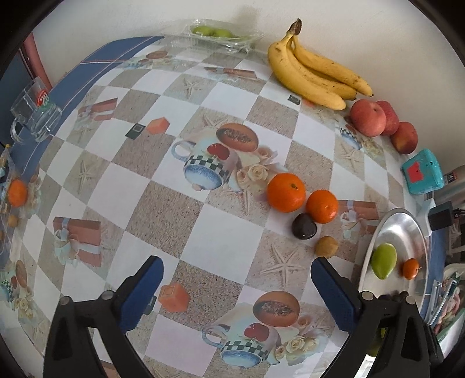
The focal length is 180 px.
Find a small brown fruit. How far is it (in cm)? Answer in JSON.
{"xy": [326, 247], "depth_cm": 16.3}
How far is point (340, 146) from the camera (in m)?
0.229
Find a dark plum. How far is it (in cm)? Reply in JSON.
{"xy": [304, 226], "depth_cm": 16.8}
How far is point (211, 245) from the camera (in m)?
0.168
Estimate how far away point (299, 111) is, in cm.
23.5
